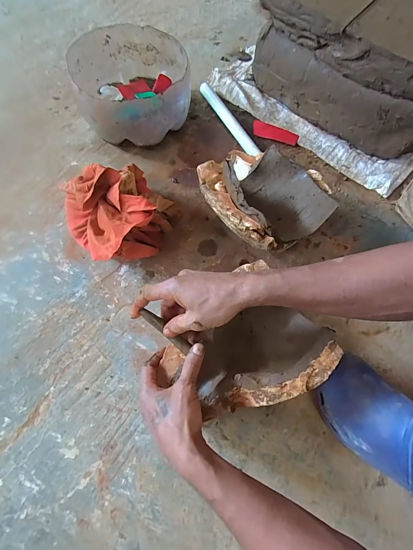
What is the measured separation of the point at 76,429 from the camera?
1.419ft

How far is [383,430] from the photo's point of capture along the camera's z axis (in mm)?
388

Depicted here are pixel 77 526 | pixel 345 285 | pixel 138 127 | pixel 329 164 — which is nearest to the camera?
pixel 345 285

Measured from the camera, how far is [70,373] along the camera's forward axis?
0.460 m

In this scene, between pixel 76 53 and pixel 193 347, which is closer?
pixel 193 347

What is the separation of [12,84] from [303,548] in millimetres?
1008

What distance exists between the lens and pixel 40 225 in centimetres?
55.4

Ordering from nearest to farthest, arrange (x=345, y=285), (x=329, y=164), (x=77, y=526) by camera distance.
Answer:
(x=345, y=285), (x=77, y=526), (x=329, y=164)

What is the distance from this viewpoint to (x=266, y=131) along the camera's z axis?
0.695 meters

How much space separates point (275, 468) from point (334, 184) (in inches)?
21.57

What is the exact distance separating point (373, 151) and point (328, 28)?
0.255 metres

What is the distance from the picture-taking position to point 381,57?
49.2 cm

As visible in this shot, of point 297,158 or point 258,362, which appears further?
point 297,158

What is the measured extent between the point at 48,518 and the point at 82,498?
48 millimetres

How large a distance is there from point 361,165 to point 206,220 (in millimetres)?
370

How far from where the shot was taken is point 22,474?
0.406 metres

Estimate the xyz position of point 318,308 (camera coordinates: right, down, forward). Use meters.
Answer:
(0.128, 0.038, 0.326)

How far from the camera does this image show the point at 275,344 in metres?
0.455

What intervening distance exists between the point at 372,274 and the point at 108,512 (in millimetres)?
459

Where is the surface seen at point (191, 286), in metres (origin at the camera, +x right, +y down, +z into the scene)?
(-0.018, 0.014, 0.348)

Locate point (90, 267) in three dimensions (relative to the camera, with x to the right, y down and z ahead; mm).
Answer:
(-213, -14, 524)

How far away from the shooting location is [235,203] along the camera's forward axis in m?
0.484
